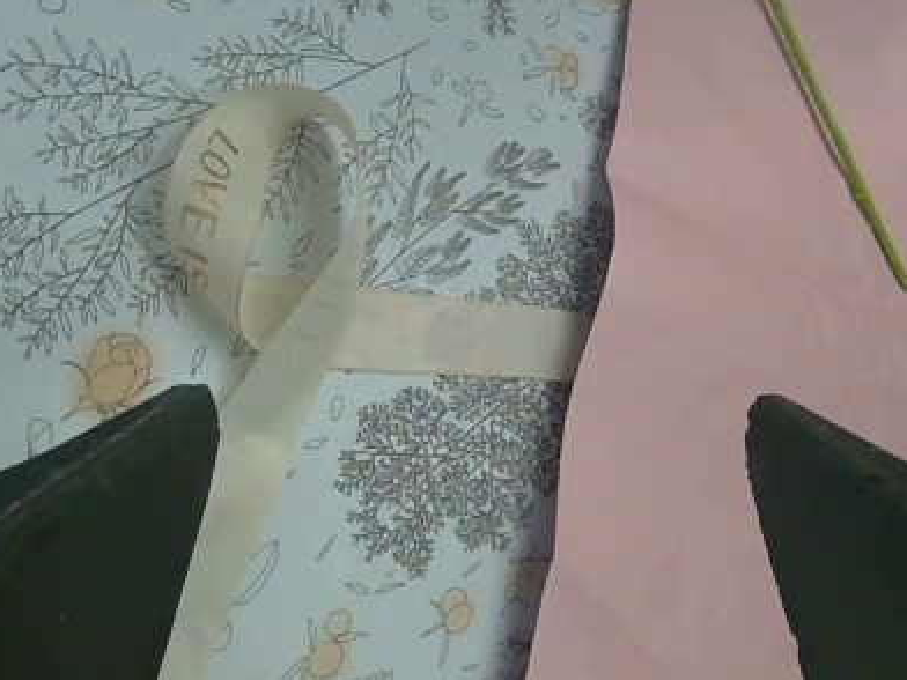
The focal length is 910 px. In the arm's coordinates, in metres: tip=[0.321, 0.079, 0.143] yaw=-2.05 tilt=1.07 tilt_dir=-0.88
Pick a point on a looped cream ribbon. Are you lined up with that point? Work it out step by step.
Looped cream ribbon: pixel (315, 327)
Going straight down, the gripper lands at: (216, 389)
Gap right in the picture ~ 0.023 m
Gap up in the picture ~ 0.018 m
Picture right, in the arm's axes = (cos(yaw), sin(yaw)) = (cos(-2.05), sin(-2.05)) = (-0.461, -0.887)
Picture up, in the arm's axes = (-sin(yaw), cos(yaw)) = (0.887, -0.461)
Move = gap right * picture right + gap up * picture up = 0.023 * (-0.461, -0.887) + 0.018 * (0.887, -0.461) = (0.005, -0.029) m
Goal = tip + move = (0.321, 0.079) + (0.005, -0.029) = (0.326, 0.050) m
Distance to move = sqrt(0.005**2 + (-0.029)**2) = 0.029 m
Lined up (within 0.02 m)? 0.029 >= 0.02, so no
